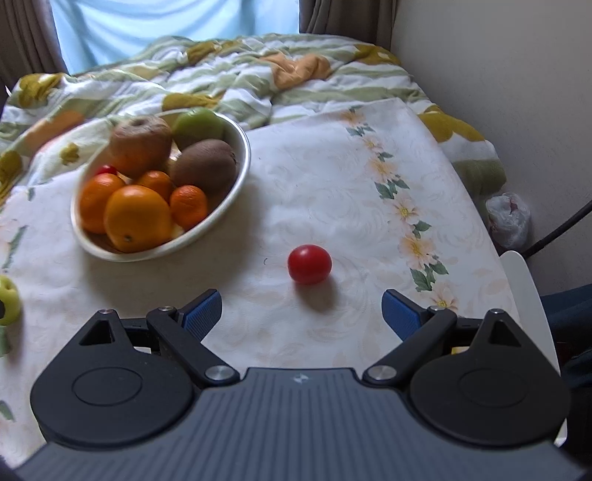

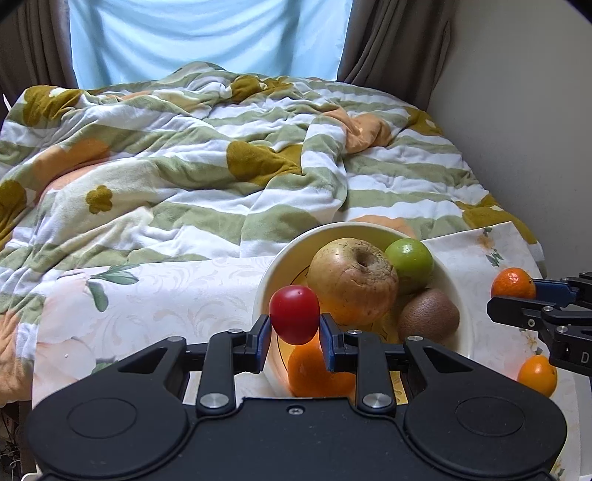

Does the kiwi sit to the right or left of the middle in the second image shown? right
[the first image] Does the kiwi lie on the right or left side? left
